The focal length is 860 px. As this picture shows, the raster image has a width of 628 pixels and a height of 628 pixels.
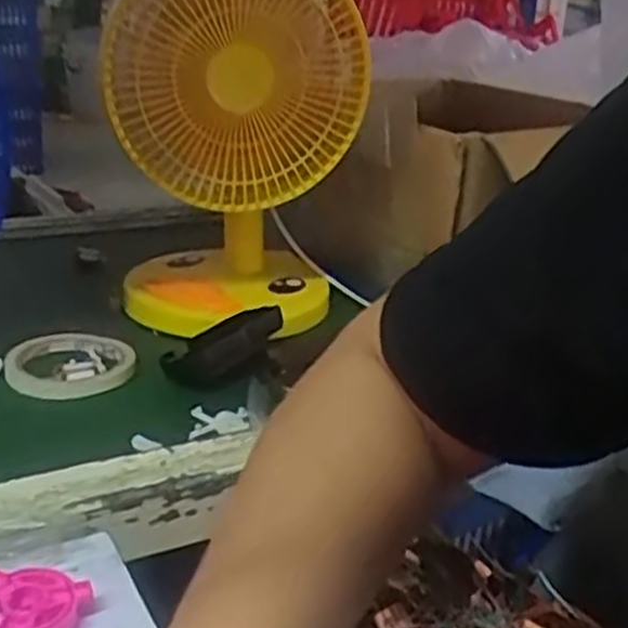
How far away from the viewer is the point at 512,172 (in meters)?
0.763

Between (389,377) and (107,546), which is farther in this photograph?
(107,546)

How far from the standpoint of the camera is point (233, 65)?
74.5 centimetres

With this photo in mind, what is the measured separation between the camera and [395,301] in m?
0.391

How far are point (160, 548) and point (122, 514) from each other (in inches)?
1.36

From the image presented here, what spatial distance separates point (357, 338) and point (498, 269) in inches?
2.90

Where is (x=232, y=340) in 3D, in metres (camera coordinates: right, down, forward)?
(-0.065, 0.021, 0.680)

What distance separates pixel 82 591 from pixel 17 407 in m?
0.241

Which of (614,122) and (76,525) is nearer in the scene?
(614,122)

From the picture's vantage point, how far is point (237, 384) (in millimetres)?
673

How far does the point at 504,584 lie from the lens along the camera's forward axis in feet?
2.644

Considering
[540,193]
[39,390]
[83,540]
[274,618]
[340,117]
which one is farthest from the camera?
[340,117]

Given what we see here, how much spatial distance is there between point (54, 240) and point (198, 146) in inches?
12.75

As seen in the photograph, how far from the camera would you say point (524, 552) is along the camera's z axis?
101.8cm

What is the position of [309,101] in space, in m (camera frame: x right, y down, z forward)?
(-0.004, -0.179, 0.721)

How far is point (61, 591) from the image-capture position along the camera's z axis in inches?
16.85

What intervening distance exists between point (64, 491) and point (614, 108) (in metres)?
0.368

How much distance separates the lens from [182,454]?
55.7 cm

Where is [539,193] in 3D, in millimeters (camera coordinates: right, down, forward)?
(92, -49, 354)

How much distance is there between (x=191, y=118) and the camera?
0.744 meters

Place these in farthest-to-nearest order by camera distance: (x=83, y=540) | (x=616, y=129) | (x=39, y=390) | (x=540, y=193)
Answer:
1. (x=39, y=390)
2. (x=83, y=540)
3. (x=540, y=193)
4. (x=616, y=129)

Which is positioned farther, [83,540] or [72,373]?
[72,373]

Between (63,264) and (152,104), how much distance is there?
269mm
